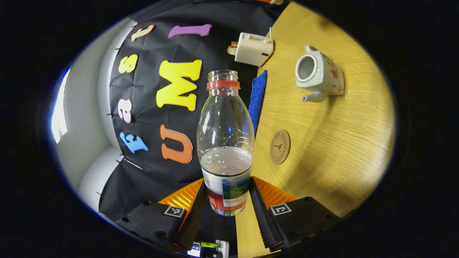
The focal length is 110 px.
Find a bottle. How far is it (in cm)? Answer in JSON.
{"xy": [225, 135], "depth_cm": 8.7}
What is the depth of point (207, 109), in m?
0.09
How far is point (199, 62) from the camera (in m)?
0.53
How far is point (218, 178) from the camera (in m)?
0.10
